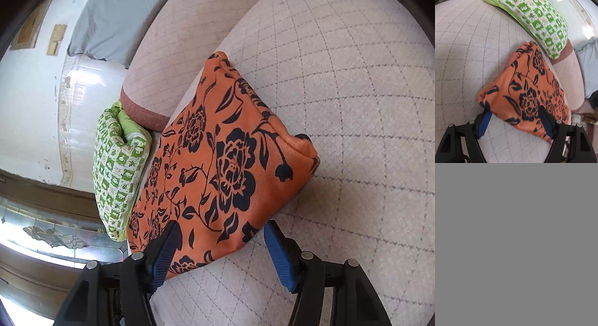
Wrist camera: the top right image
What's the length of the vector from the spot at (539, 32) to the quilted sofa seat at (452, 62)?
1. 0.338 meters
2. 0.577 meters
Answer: 1
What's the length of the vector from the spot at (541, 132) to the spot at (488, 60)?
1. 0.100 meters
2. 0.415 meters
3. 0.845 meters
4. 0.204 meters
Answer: 4
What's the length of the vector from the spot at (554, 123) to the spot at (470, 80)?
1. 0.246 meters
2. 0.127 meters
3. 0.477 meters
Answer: 2
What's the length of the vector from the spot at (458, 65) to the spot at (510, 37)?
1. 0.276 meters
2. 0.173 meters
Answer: 2
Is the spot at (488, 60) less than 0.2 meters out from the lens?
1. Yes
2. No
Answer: 1
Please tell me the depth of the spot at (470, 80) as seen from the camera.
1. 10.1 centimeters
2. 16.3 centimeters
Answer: 1
